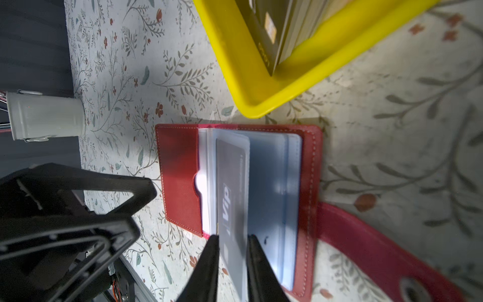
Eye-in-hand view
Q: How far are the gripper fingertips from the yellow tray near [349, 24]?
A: About 0.120 m.
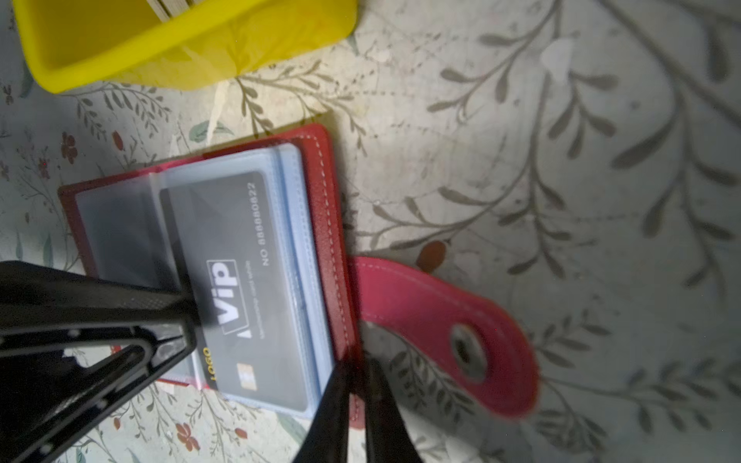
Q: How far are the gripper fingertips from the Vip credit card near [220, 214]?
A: About 0.073 m.
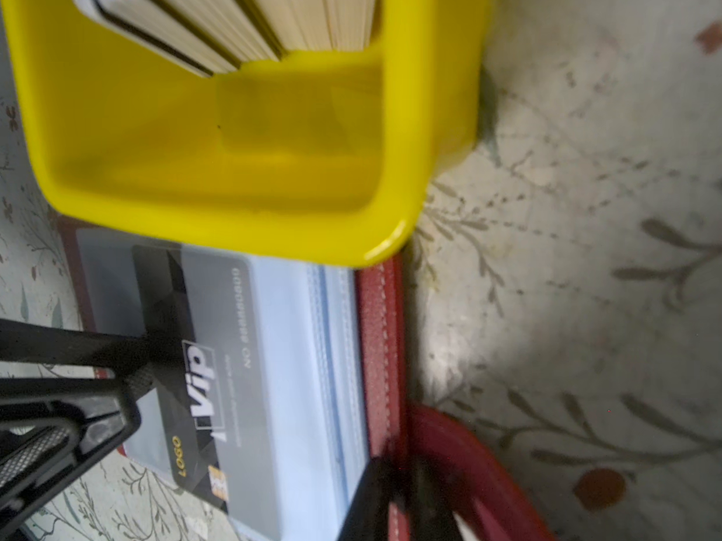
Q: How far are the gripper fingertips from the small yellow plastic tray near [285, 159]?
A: About 0.080 m.
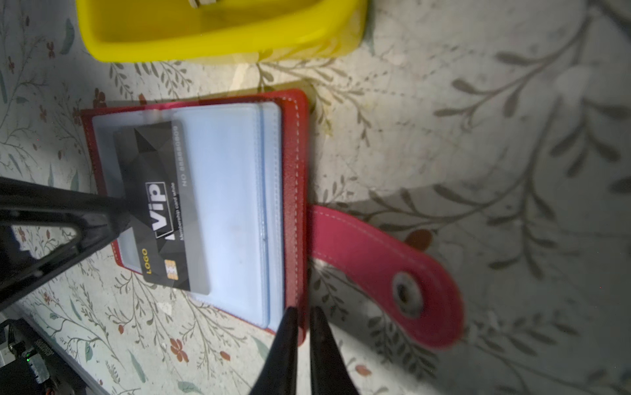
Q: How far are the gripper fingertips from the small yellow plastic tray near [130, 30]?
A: About 0.120 m.
